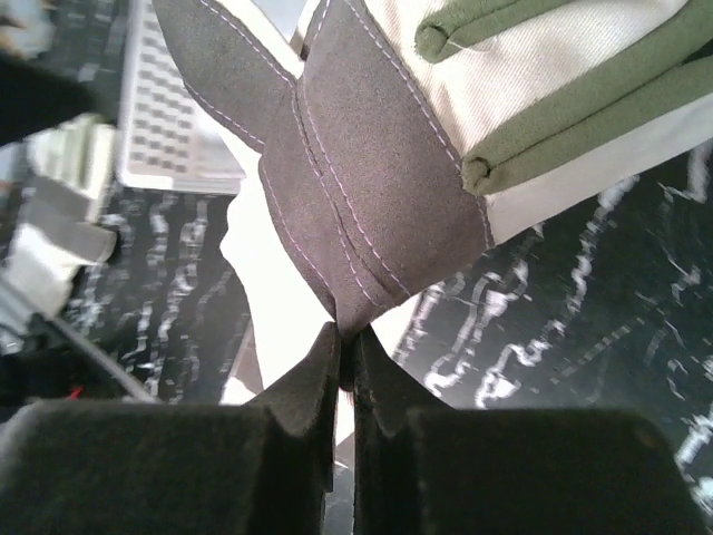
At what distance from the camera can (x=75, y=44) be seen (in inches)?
22.15

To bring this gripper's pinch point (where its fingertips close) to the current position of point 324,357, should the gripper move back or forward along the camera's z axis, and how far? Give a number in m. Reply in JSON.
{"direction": "back", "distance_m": 0.043}

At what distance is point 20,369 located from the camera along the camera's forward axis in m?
0.47

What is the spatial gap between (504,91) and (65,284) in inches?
23.51

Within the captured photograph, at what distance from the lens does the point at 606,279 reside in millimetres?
293

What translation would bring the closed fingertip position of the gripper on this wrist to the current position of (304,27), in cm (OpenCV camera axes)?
(-1.6, -10.6, 0.3)

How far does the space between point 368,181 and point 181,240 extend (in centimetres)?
39.5

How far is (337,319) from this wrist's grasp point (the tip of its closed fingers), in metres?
0.01

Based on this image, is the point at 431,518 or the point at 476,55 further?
the point at 476,55

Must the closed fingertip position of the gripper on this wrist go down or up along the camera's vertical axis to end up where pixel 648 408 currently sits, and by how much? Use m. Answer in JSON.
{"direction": "down", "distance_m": 0.069}

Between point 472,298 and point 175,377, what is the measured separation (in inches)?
12.87

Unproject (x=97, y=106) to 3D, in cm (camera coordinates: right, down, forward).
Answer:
(-32.3, -20.6, 53.7)

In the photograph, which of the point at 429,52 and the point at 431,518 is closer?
the point at 431,518

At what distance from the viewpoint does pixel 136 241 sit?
50.0 cm

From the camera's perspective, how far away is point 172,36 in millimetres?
171

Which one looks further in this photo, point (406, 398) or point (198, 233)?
point (198, 233)

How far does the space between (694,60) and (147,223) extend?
0.50m

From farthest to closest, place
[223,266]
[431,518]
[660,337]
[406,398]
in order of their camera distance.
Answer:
1. [223,266]
2. [660,337]
3. [406,398]
4. [431,518]

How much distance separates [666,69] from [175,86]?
0.41 metres

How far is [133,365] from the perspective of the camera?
49.7cm

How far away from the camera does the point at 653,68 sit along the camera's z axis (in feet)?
0.33

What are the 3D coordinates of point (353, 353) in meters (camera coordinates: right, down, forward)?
(-0.001, 0.020, 0.109)

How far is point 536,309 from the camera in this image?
0.31 m

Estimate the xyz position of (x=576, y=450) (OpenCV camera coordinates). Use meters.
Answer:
(0.016, 0.013, 0.031)

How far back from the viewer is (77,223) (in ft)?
1.78

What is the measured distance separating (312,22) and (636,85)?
0.322 feet

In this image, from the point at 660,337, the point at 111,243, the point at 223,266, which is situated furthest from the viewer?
the point at 111,243
